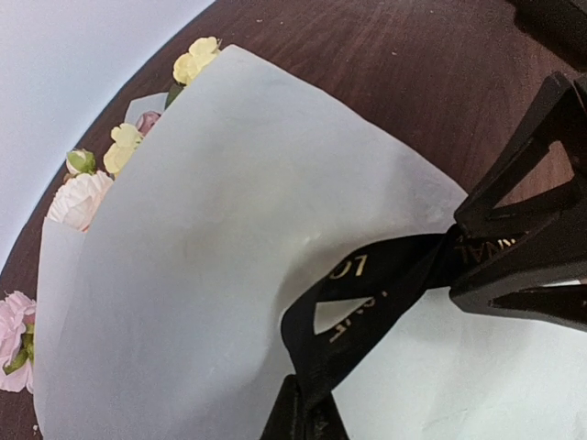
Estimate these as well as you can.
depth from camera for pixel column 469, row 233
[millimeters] ~130 millimetres
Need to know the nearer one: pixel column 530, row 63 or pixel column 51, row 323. pixel column 51, row 323
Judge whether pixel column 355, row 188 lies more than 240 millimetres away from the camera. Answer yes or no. no
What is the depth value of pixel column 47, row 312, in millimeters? ~126 millimetres
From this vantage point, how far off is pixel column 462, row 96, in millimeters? ~234 millimetres
